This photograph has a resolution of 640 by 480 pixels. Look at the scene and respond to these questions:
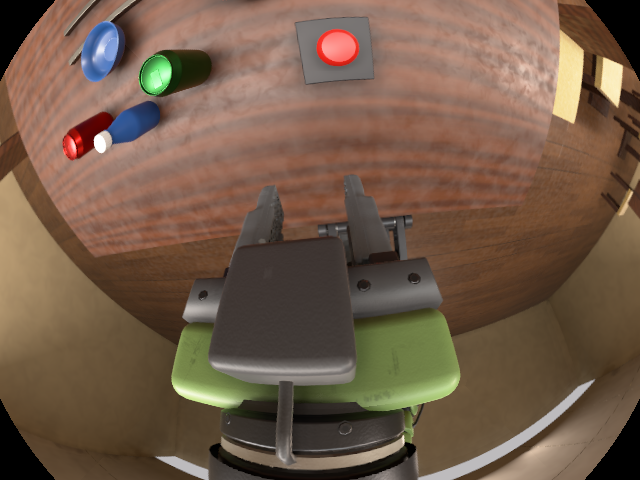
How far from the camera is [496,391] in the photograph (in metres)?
2.699

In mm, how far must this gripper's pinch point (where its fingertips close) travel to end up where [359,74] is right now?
225

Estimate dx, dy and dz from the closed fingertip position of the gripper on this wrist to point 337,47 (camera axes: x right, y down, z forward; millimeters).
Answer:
(27, -201, 32)

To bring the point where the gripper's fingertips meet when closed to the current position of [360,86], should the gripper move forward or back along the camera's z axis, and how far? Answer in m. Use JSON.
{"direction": "forward", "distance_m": 0.124}

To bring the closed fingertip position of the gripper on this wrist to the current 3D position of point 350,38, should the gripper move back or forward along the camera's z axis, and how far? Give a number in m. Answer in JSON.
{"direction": "forward", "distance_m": 0.025}

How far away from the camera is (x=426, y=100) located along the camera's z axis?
11.27 inches

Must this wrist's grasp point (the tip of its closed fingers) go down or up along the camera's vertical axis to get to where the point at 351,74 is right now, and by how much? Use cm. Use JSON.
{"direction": "up", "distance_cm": 20.0}

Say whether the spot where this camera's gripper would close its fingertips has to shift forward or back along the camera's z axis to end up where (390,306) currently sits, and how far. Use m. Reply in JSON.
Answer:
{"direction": "back", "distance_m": 0.092}

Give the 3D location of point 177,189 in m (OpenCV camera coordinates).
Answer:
(-0.317, -0.112, 0.397)

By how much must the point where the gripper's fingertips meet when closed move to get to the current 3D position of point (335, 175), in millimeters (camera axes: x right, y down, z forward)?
(35, -91, 245)

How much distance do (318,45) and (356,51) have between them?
0.158 feet

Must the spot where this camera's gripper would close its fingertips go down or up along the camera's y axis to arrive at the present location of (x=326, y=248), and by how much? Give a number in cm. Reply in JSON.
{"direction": "down", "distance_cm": 3.5}

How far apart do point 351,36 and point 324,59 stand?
0.157 ft

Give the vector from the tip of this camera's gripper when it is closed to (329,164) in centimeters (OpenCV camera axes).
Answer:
(2.3, -10.8, 22.8)

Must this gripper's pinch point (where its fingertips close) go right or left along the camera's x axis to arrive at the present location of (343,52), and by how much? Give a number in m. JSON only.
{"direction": "right", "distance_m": 0.035}

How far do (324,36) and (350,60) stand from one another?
0.153ft

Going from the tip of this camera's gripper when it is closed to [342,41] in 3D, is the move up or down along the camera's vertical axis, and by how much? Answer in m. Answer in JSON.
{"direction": "up", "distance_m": 0.209}

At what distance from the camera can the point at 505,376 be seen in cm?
284.5

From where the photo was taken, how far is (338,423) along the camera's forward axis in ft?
0.120

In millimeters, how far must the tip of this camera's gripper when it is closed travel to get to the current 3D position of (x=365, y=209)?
55
